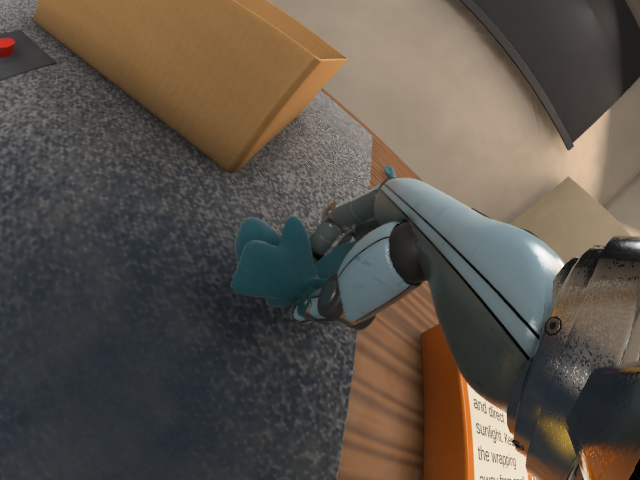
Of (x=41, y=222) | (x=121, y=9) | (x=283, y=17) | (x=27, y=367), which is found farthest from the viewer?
(x=283, y=17)

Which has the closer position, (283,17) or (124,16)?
(124,16)

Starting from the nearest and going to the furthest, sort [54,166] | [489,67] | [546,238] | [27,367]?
1. [27,367]
2. [54,166]
3. [489,67]
4. [546,238]

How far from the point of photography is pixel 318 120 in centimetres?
56.6

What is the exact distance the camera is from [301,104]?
364 millimetres

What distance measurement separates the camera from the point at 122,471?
0.08 meters

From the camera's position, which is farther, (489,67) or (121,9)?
(489,67)

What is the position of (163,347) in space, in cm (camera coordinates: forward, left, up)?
(14.1, 8.9, -6.1)

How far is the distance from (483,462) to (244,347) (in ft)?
0.82

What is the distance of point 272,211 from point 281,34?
166 millimetres

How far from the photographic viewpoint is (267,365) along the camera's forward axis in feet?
0.59

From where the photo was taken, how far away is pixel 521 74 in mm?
1051

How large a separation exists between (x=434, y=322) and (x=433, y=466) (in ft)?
0.73

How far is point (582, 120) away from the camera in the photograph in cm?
100.0

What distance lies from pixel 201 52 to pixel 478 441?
0.44 m

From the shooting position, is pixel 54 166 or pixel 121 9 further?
pixel 121 9

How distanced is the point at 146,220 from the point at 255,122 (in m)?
0.12

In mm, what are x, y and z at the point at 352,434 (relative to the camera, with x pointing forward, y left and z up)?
(191, -25, -153)

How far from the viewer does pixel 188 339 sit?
15.5cm

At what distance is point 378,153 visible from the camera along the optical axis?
2.479 ft

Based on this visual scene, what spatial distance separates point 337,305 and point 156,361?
0.11 m

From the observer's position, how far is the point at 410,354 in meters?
0.30

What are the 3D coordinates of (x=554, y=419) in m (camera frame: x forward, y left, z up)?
(0.032, -0.041, -0.032)
